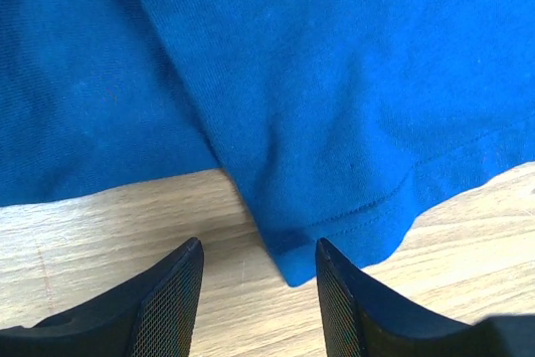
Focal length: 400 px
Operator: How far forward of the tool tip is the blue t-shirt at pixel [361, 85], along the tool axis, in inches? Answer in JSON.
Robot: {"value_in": 1.4}
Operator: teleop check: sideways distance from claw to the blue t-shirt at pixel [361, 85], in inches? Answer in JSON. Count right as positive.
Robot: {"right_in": 1.5}
